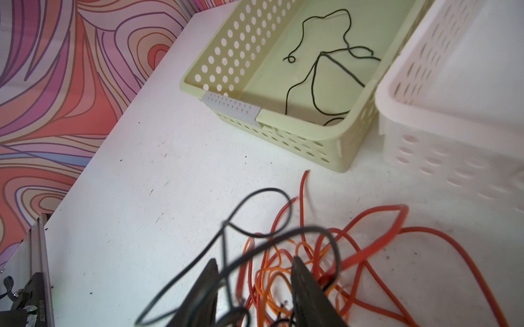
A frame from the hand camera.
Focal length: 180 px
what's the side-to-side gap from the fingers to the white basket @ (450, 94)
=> right: 0.173 meters
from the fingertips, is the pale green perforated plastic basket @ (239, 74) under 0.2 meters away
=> no
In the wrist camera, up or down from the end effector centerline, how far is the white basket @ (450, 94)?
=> up: 0.066 meters
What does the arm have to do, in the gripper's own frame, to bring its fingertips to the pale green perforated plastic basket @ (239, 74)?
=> left: 0.015 meters, up: 0.075 meters and forward: 0.247 meters
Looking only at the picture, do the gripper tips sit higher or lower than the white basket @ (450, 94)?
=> lower
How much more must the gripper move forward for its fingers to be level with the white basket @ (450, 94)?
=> roughly 0.102 meters
